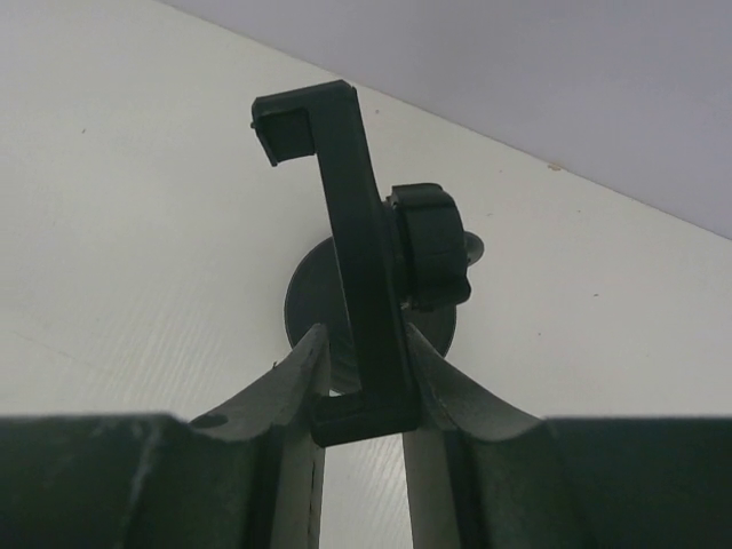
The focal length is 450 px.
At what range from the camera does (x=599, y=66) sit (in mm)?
243

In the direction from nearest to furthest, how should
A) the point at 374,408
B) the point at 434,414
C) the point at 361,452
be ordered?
the point at 434,414, the point at 374,408, the point at 361,452

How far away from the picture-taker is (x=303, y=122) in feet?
0.35

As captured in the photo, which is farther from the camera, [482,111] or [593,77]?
[482,111]

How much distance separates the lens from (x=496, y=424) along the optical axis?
0.07 metres

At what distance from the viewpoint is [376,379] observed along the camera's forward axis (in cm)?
9.9

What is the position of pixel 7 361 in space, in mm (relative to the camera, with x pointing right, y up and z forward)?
(-231, -52, 284)

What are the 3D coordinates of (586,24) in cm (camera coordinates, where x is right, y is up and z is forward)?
(11.4, 13.3, 22.9)

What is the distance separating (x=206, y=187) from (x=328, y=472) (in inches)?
8.22

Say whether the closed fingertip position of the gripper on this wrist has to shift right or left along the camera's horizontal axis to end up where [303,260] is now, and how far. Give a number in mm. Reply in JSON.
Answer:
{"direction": "left", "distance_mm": 40}

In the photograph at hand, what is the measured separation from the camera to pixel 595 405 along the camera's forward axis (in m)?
0.30

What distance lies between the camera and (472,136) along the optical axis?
1.067ft

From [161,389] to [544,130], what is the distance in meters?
0.30

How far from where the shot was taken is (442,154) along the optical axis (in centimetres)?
32.2

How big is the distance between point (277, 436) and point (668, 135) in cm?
29.5

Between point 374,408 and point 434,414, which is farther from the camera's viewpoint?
point 374,408

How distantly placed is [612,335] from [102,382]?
344 millimetres

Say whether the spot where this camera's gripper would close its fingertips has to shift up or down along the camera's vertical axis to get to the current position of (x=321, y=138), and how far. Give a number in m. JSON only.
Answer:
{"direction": "up", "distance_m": 0.050}

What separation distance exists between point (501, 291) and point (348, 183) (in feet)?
0.76

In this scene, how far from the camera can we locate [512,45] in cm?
25.2

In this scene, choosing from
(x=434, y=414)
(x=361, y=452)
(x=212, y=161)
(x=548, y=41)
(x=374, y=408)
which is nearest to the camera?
(x=434, y=414)

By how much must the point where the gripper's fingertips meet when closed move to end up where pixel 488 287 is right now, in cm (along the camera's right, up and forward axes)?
(8.6, 1.3, 16.0)

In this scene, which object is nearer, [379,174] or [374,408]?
[374,408]

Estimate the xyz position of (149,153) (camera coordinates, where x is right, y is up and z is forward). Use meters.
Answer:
(-0.152, 0.089, 0.309)

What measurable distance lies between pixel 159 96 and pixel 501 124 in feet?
0.80

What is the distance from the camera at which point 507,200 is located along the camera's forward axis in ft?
1.05

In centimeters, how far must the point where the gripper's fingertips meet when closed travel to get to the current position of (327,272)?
14.5
